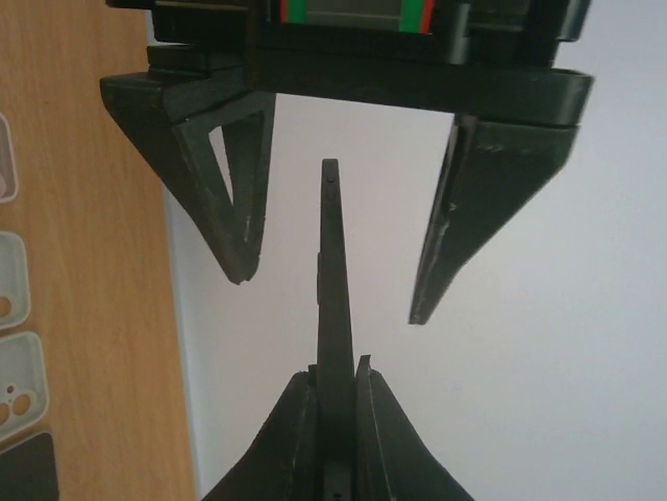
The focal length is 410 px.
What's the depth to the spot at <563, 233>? 17.6 inches
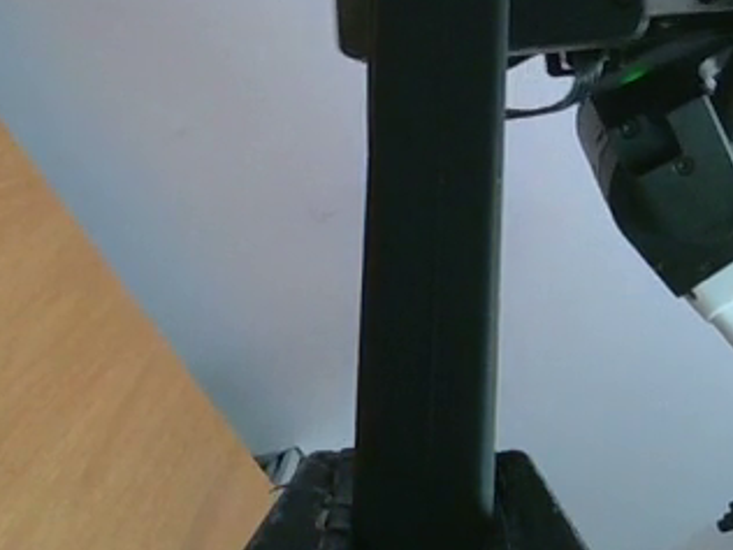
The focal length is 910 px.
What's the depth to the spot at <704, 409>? 30.3 inches
